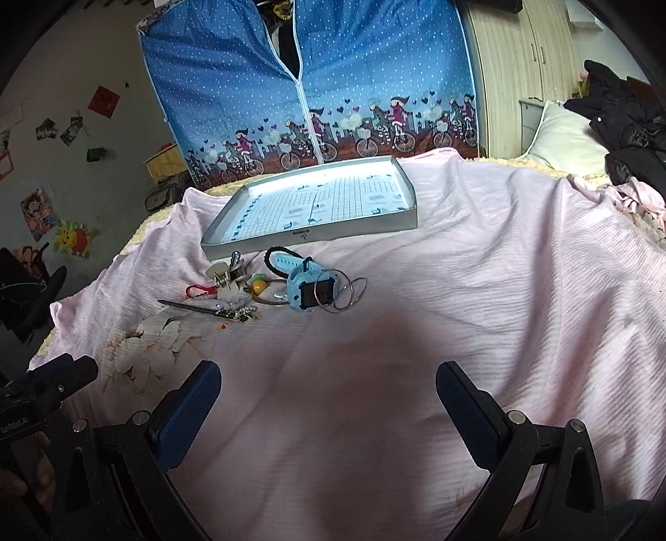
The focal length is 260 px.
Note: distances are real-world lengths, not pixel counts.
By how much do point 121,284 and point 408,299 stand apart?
48.2cm

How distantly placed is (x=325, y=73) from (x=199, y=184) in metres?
0.935

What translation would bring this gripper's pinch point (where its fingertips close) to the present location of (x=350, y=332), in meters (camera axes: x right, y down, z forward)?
(0.018, 0.000, 0.089)

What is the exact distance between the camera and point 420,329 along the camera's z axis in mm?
205

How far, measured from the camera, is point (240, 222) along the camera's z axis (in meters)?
0.465

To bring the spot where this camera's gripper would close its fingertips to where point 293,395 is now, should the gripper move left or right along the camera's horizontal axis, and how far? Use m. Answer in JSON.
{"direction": "left", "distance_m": 0.028}

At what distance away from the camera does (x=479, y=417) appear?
0.066m

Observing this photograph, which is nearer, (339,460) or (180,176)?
(339,460)

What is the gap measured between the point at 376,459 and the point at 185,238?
1.694 ft

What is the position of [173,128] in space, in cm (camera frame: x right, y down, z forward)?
(-84.8, -88.2, 99.5)

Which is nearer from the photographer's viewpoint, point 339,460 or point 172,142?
point 339,460

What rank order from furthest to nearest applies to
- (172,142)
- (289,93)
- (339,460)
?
1. (172,142)
2. (289,93)
3. (339,460)

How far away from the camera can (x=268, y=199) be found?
506mm

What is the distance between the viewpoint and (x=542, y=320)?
16.1 centimetres

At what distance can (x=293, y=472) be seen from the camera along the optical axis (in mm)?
142

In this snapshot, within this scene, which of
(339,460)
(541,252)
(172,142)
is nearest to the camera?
(339,460)

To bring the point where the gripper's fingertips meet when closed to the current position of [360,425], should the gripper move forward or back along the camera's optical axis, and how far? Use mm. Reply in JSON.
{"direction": "forward", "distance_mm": 30}

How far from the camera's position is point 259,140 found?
40.52 inches

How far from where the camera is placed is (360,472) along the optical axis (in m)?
0.135

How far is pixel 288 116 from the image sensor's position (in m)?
0.935

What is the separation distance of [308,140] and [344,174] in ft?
2.191

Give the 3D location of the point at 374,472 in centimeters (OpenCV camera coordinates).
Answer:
(2.9, 11.8, 13.3)

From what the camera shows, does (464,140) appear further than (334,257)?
Yes

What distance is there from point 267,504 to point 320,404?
0.088m

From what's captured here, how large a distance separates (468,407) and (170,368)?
0.247 meters

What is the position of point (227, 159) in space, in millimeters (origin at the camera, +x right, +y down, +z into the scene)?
(-521, -667, 1115)

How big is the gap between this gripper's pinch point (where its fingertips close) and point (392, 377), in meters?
0.076
